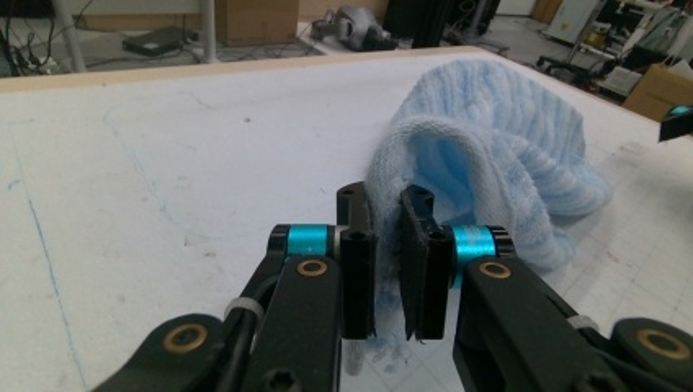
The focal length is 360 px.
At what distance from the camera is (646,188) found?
332 mm

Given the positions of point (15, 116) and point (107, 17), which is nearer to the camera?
point (15, 116)

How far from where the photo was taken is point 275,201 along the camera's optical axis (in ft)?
0.72

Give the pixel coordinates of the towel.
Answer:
(499,164)

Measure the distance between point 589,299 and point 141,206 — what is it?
25.9 cm

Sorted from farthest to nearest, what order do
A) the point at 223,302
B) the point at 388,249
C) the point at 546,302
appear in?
1. the point at 223,302
2. the point at 388,249
3. the point at 546,302

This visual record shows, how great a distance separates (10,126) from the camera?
0.748 feet

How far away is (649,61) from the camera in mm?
2977

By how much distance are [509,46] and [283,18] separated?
228.0 centimetres

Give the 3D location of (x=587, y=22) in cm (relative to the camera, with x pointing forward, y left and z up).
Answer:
(342.1, -234.2, 169.6)

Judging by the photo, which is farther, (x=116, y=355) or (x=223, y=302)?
(x=223, y=302)

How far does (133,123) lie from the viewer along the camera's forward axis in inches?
10.11

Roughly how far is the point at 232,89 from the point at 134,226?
0.612 ft

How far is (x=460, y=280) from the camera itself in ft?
0.26

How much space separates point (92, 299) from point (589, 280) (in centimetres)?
26.5

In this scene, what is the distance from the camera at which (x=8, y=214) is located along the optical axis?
174 millimetres

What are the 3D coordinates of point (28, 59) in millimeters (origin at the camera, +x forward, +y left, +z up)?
(1473, 1328, 571)

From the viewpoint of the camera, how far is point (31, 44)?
1.53 meters
